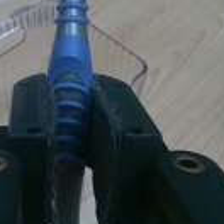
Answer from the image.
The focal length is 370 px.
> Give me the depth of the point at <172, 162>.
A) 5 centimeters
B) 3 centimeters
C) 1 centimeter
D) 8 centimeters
D
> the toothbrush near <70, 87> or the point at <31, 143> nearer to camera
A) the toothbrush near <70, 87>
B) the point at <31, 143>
B
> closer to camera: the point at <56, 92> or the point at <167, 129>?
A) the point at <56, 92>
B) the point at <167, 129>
A
